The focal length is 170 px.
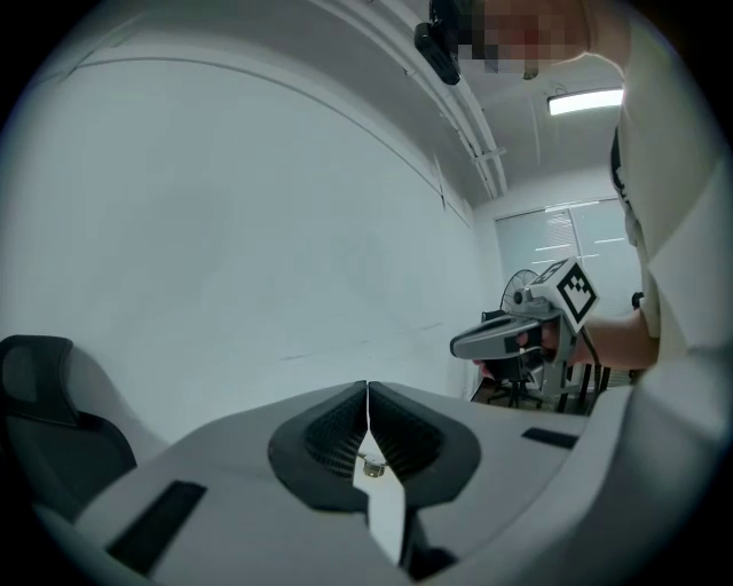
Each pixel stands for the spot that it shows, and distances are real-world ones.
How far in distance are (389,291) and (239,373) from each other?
1.963ft

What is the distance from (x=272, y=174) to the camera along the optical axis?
0.413 meters

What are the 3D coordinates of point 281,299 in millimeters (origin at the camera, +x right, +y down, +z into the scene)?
(-226, 15, 430)

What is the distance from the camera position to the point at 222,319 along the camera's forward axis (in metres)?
0.329

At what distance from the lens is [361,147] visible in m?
0.684

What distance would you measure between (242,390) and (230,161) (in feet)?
1.981

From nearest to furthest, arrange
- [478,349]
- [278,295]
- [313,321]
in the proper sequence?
[478,349] → [278,295] → [313,321]

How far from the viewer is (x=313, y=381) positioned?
0.469 m

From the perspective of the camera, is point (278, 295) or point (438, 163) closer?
point (278, 295)

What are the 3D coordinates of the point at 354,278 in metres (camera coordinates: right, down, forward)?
(-0.043, -0.054, 0.605)

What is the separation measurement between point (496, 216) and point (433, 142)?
1.325 m

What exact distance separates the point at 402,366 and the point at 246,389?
0.631 m

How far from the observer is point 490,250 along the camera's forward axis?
2063 millimetres

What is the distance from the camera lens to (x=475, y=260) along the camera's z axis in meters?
1.904

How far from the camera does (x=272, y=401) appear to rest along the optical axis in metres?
0.383

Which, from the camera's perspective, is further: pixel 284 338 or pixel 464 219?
pixel 464 219

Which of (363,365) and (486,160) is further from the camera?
(486,160)

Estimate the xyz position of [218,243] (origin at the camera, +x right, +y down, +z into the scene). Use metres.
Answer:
(-0.351, -0.120, 0.326)

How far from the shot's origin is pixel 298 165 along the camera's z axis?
470 millimetres

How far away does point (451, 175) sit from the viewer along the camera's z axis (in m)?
1.752

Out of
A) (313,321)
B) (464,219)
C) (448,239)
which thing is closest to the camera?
(313,321)

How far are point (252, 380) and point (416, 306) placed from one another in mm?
760

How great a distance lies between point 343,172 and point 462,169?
2.752 meters
